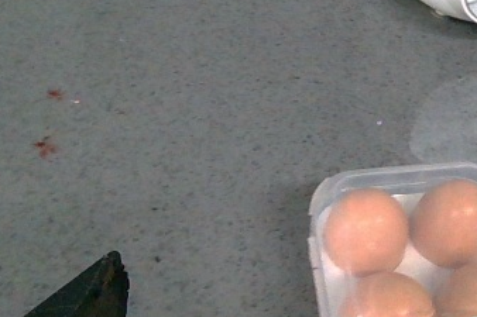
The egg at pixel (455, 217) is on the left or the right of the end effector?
right
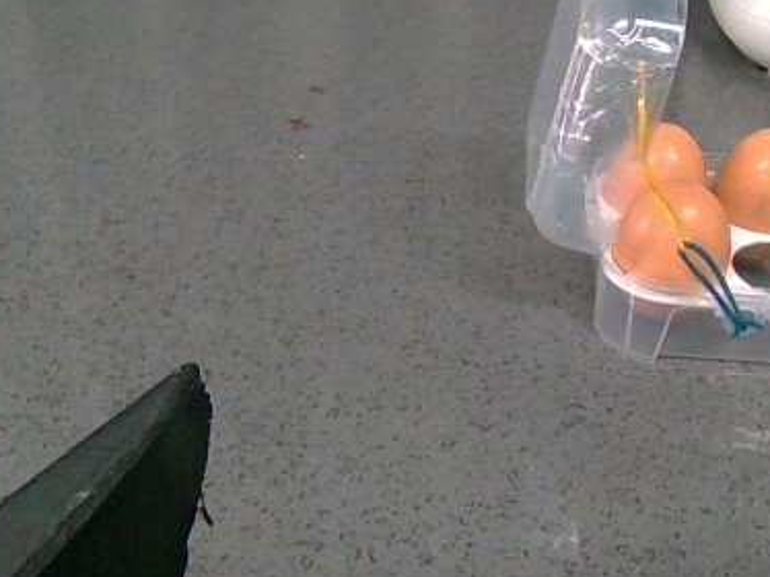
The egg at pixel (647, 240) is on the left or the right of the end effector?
right
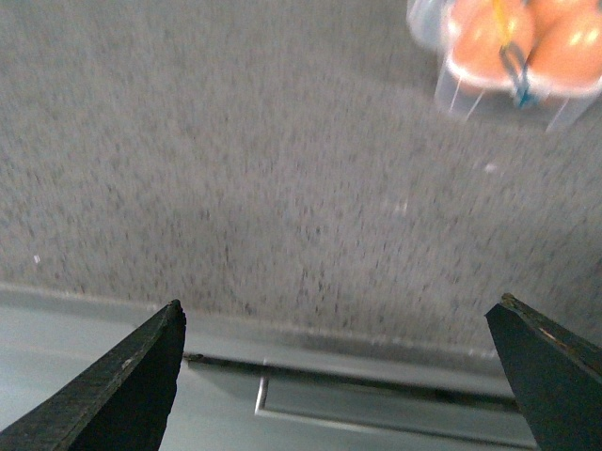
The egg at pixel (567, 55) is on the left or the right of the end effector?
right
